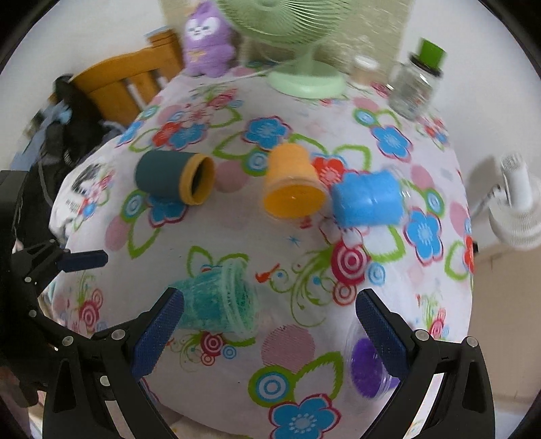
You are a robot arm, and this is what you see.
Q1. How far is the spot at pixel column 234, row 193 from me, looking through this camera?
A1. It's roughly 27.1 cm from the lens.

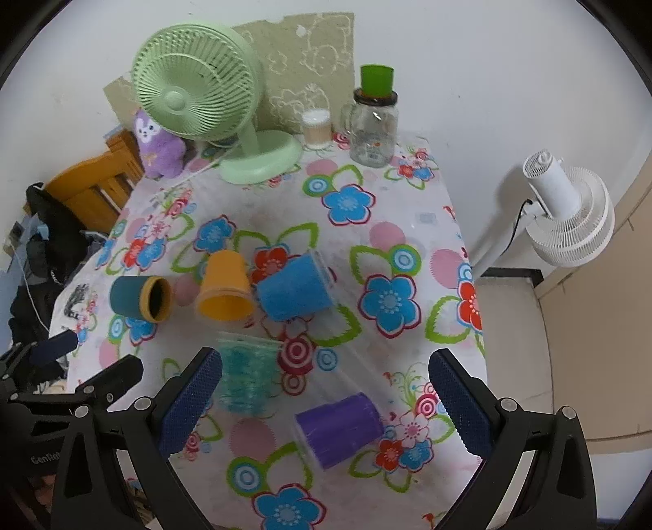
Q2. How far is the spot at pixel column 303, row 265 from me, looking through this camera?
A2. It's roughly 26.5 cm from the lens.

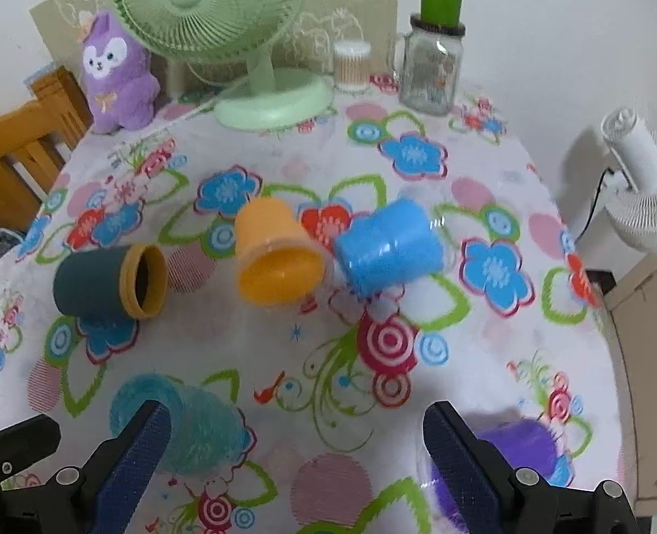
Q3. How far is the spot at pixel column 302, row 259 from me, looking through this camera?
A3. It's roughly 27.7 cm from the lens.

